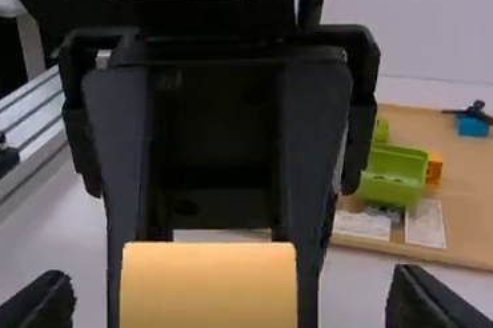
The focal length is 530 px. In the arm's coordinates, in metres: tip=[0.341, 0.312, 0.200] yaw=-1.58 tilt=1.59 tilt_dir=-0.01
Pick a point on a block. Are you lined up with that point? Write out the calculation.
Block: at (207, 310)
Where the gripper would land if it went straight down: (234, 296)
Error right in the picture: about -0.005 m
Error up in the picture: about -0.004 m
Picture right, in the arm's axes = (cos(yaw), sin(yaw)) = (cos(-1.58), sin(-1.58)) = (-0.009, -1.000)
Picture up, in the arm's axes = (-sin(yaw), cos(yaw)) = (1.000, -0.009)
Move = error right * picture right + error up * picture up = -0.005 * (-0.009, -1.000) + (-0.004) * (1.000, -0.009) = (-0.004, 0.005) m
Goal = tip + move = (0.341, 0.312) + (-0.004, 0.005) = (0.337, 0.317) m
Distance to move = sqrt((-0.004)^2 + 0.005^2) = 0.006 m
Lined up (within 0.02 m)? 0.006 < 0.02, so yes
